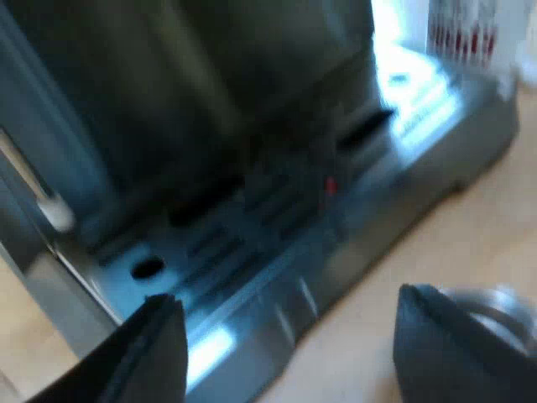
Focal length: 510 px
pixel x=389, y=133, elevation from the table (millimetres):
58
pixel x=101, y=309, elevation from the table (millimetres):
57
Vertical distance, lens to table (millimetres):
264
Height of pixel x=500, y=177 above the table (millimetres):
0
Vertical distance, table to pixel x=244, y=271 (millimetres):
57
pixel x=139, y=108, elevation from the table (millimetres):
107
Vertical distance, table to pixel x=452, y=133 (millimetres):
55
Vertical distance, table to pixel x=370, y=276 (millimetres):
0
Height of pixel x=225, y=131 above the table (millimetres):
59
